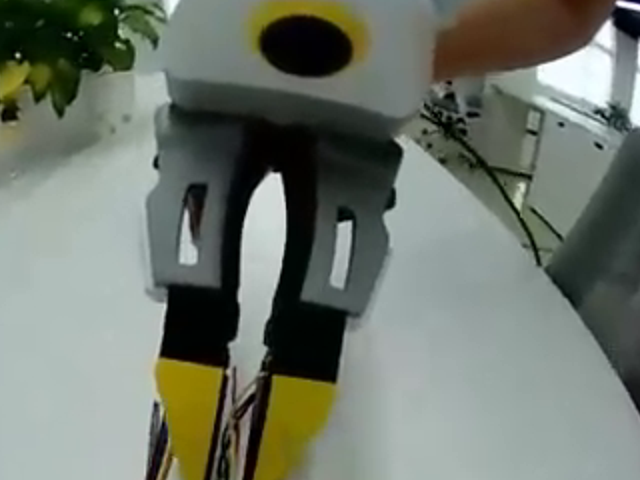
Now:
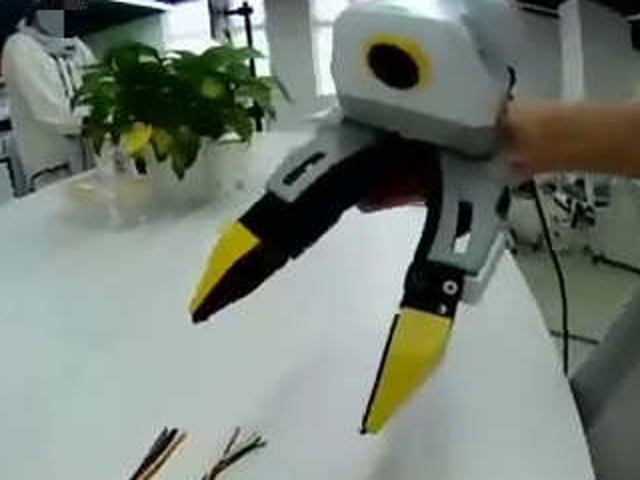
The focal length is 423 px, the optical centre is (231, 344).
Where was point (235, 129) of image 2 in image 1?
[111, 66]
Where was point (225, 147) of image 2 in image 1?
[106, 79]
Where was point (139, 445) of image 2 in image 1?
[122, 444]
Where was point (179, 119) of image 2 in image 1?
[56, 52]
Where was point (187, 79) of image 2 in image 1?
[63, 7]
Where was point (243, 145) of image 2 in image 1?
[127, 74]
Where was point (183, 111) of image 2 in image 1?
[59, 44]
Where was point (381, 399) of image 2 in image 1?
moved
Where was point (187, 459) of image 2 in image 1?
hidden
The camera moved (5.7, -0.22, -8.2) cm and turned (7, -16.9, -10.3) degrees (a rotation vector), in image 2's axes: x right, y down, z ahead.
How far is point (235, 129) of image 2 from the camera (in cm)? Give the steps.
Match in image 1: (111, 66)
Lens distortion: too large to triangulate
Depth by eye ≈ 67.8 cm
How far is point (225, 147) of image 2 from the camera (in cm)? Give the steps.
Match in image 1: (106, 79)
Lens distortion: too large to triangulate
Depth by eye ≈ 66.8 cm
